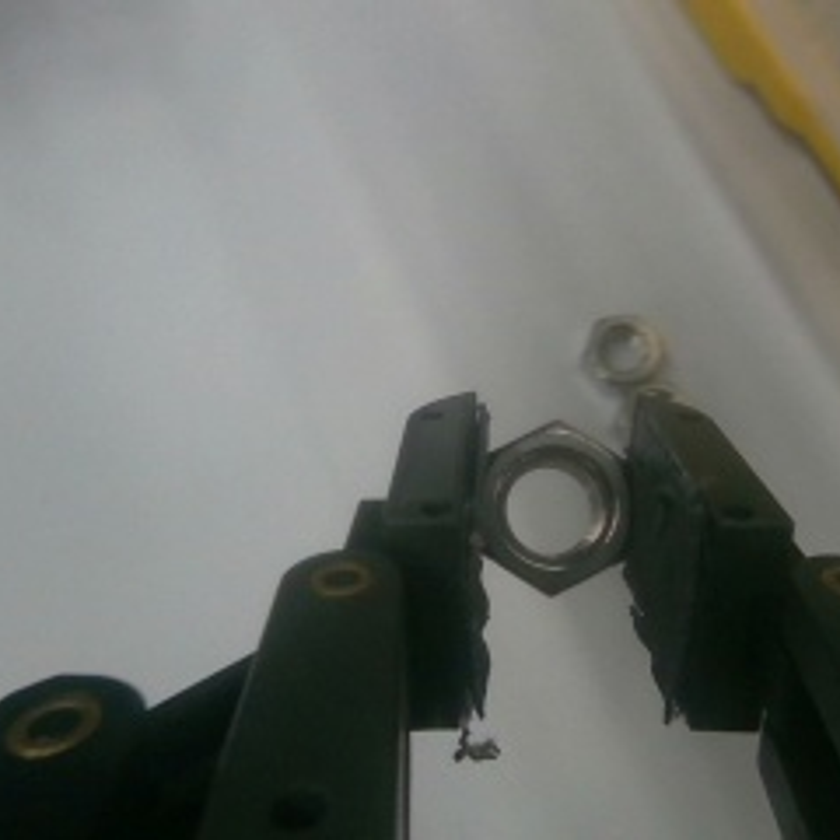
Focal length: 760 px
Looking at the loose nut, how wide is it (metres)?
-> 0.023 metres
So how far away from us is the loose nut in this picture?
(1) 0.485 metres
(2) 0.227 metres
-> (2)
